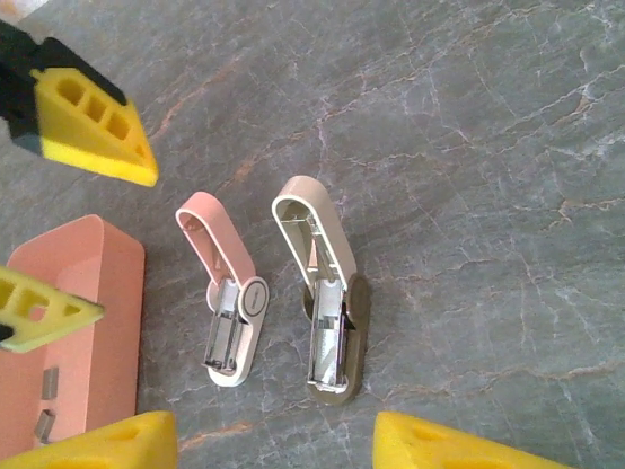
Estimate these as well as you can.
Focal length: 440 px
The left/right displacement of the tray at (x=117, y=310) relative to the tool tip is 10.6 cm to the left.
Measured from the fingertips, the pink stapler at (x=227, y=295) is 16.8 cm away.
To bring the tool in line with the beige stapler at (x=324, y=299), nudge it right.
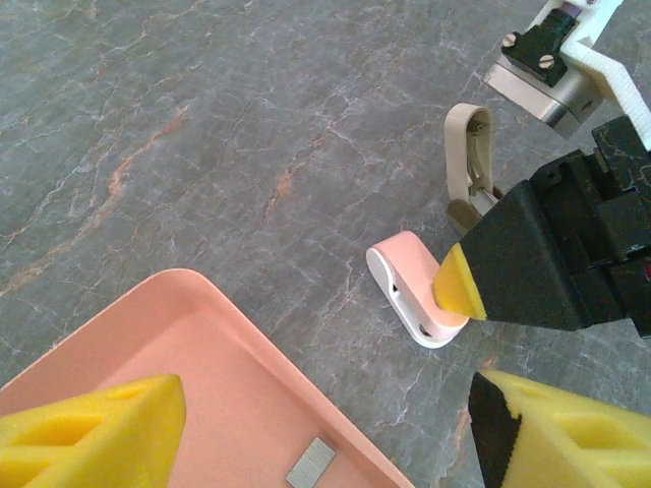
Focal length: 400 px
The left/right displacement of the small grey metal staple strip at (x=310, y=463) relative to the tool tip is 0.7 cm to the left.
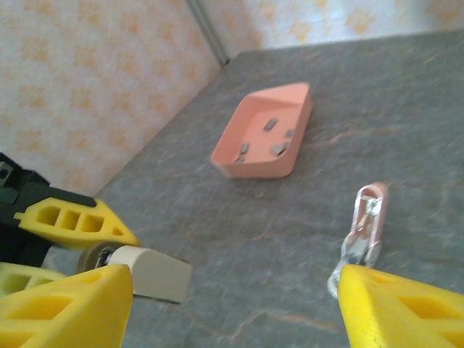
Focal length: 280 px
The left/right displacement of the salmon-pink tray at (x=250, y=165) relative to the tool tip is 2.2 cm to the right.
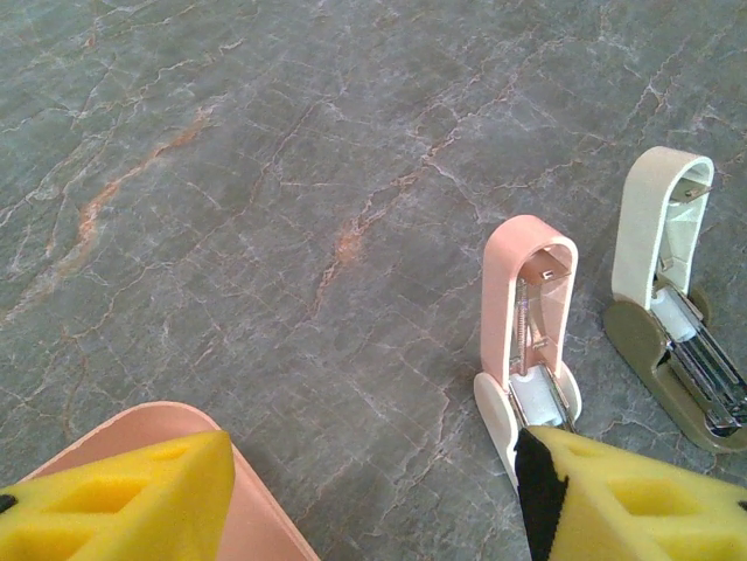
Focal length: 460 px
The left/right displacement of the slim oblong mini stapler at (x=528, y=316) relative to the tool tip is 4.9 cm to the right.
